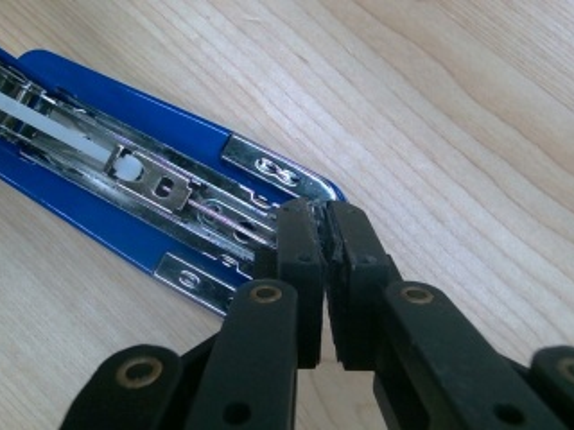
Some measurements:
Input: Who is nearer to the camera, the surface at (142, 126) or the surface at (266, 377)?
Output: The surface at (266, 377).
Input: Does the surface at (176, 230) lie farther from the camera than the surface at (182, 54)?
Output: No.
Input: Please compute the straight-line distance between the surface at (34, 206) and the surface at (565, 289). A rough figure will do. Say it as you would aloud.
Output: Nineteen centimetres.
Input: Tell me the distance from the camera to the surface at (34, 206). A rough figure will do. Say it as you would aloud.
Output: Fourteen centimetres.
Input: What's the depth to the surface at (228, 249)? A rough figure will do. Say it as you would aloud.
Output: Twelve centimetres.
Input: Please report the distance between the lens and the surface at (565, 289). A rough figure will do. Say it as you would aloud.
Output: Thirteen centimetres.
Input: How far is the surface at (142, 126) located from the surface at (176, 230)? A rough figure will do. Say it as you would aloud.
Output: Four centimetres.
